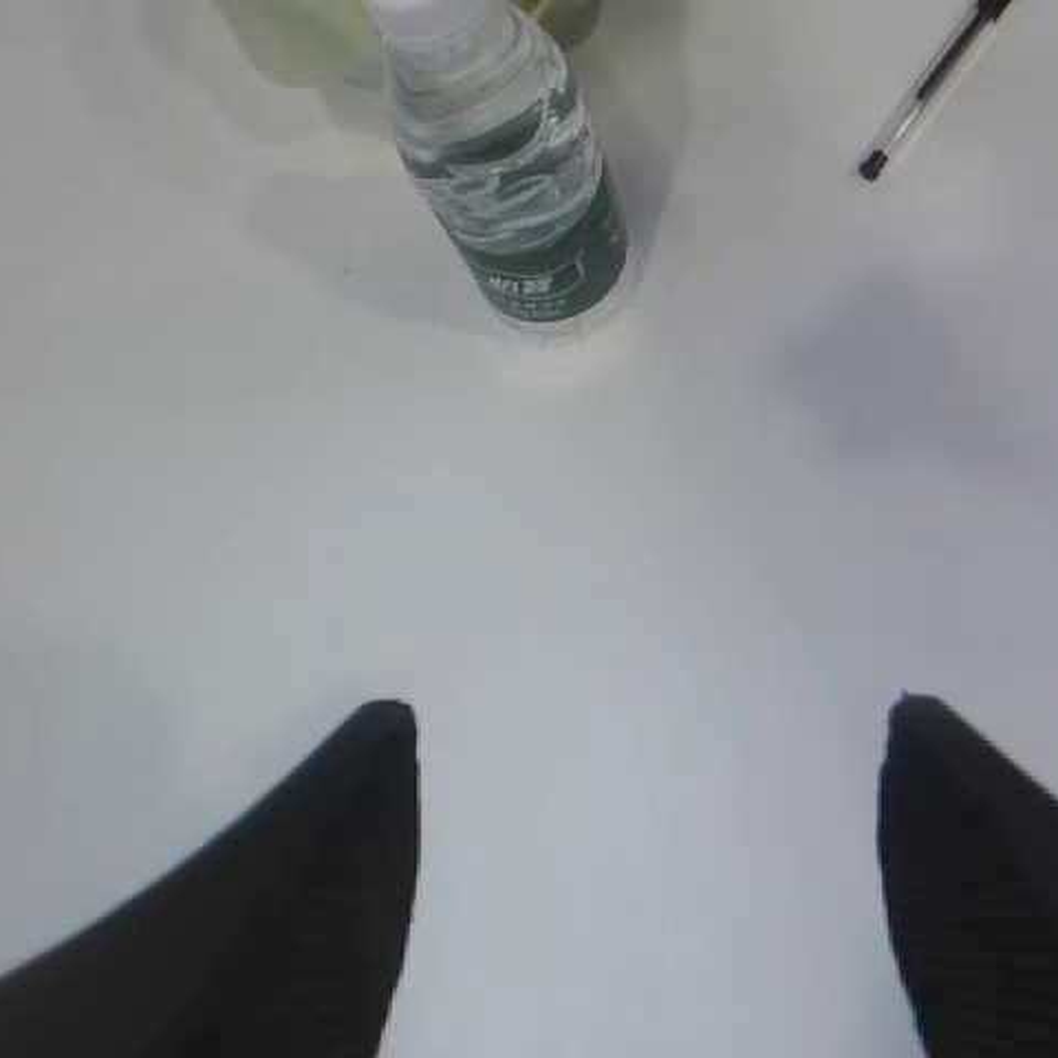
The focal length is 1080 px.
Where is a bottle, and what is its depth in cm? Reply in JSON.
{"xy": [501, 153], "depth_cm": 30.5}
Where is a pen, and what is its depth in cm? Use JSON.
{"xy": [962, 54], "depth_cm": 43.1}
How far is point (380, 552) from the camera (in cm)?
41.3
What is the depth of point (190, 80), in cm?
48.2
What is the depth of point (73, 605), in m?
0.43
